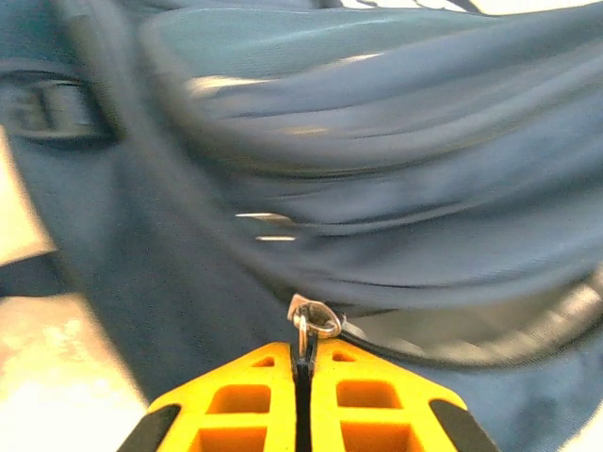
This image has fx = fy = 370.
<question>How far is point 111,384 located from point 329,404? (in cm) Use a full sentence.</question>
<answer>The 3D distance between point 111,384 and point 329,404 comes to 16.9cm.</answer>
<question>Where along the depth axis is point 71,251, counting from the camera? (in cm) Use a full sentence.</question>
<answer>Seen from the camera, point 71,251 lies at a depth of 17.1cm.</answer>
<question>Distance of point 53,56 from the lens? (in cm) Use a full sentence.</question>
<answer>In this image, the depth of point 53,56 is roughly 18.2cm.</answer>
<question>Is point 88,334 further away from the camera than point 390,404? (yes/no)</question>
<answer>yes</answer>
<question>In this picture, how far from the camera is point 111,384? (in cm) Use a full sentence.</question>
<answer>The camera's distance to point 111,384 comes out to 18.7cm.</answer>
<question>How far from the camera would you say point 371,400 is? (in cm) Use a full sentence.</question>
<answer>The depth of point 371,400 is 7.3cm.</answer>
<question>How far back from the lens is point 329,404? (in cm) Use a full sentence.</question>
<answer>Along the camera's viewing axis, point 329,404 is 6.3cm out.</answer>
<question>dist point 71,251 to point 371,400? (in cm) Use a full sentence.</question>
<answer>The 3D distance between point 71,251 and point 371,400 comes to 15.7cm.</answer>
